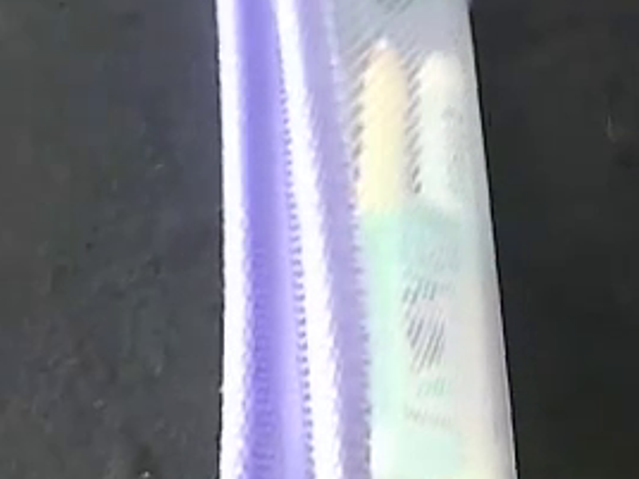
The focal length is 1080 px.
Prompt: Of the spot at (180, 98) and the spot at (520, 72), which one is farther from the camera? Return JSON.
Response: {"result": "spot at (180, 98)"}

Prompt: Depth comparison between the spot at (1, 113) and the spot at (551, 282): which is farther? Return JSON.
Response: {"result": "spot at (1, 113)"}

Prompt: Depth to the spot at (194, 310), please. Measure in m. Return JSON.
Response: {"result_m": 0.288}

